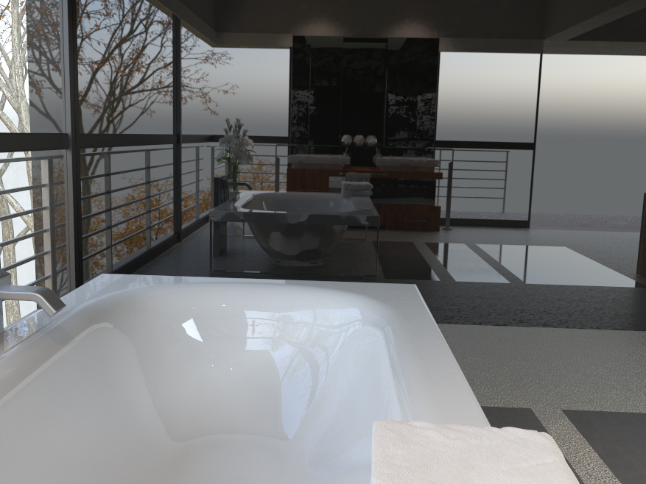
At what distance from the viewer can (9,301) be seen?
18.0 m

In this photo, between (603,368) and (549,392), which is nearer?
(549,392)

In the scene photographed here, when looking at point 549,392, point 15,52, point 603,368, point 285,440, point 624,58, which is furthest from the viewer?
point 15,52

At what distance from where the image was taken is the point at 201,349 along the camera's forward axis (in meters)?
2.52

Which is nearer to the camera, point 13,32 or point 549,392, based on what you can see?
point 549,392

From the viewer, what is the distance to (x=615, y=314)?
3.92m

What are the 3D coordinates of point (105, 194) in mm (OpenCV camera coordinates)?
(-1301, -284, 3876)

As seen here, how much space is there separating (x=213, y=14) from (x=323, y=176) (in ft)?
3.69

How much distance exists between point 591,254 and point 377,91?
5.17ft

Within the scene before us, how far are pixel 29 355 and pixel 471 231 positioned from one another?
2707 mm

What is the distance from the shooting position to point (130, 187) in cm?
387

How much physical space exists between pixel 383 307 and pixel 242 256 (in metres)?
1.72

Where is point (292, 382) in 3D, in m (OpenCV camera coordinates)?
(-0.12, 0.53, 2.47)

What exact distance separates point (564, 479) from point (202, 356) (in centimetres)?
178

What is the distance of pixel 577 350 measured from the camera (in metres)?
3.54

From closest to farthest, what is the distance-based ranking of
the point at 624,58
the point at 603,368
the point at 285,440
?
the point at 285,440 < the point at 603,368 < the point at 624,58

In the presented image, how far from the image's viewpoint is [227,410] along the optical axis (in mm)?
2437

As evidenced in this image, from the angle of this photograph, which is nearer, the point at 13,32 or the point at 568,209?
the point at 568,209

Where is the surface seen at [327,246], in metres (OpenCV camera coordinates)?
(0.03, 0.03, 3.90)

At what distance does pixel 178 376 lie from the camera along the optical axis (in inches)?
96.2

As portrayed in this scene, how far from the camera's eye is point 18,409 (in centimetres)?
162

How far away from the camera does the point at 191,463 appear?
2.15 metres

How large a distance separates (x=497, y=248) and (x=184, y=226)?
6.11 feet
